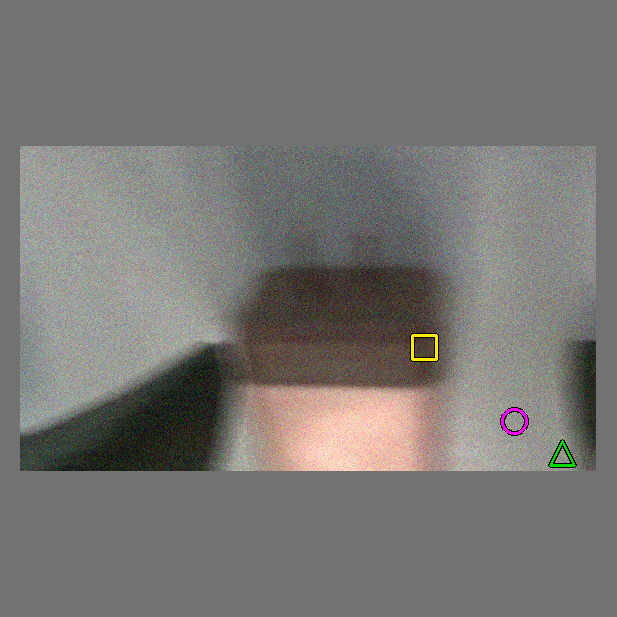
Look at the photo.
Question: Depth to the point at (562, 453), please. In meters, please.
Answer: 0.160 m

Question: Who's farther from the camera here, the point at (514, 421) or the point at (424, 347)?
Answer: the point at (514, 421)

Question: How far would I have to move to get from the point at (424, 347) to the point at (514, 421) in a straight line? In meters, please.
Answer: 0.050 m

